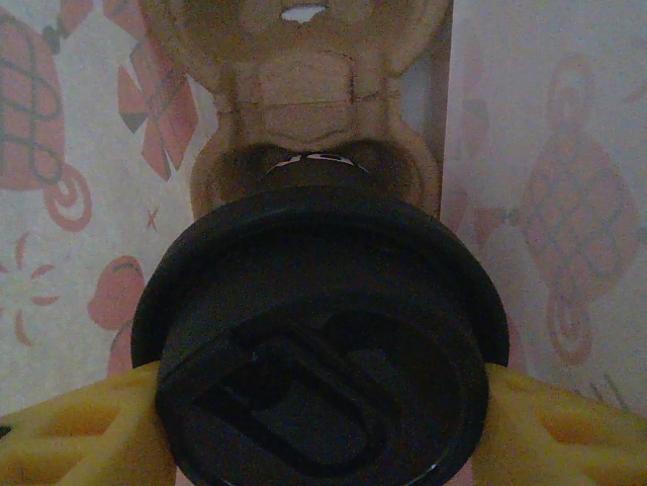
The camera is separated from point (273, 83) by 154 millimetres.
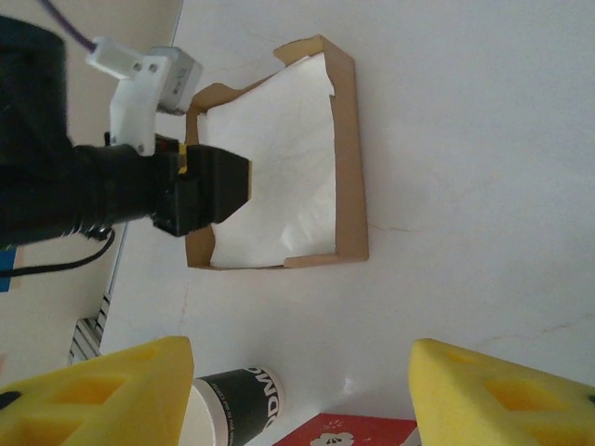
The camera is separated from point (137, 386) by 66 millimetres.
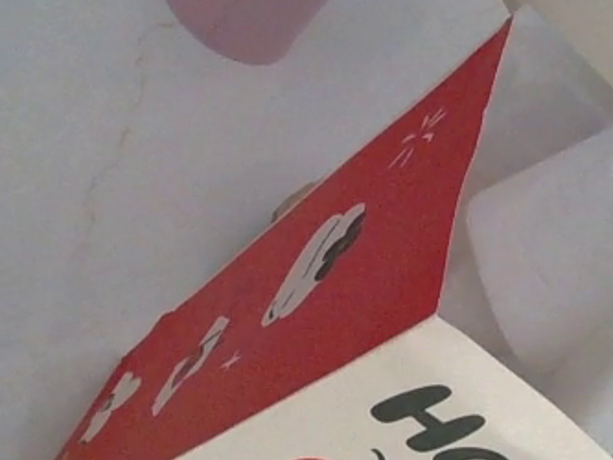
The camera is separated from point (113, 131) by 427 millimetres.
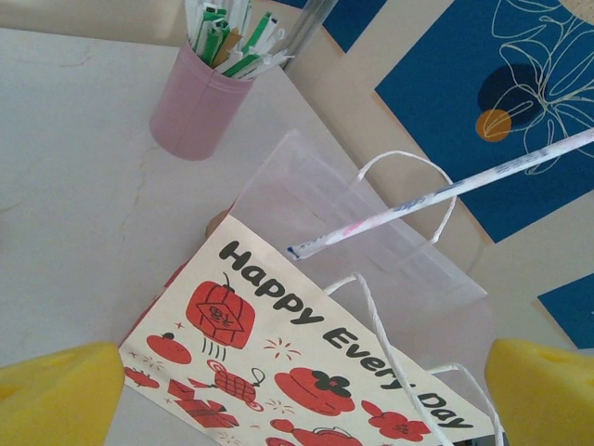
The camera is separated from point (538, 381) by 74 millimetres.
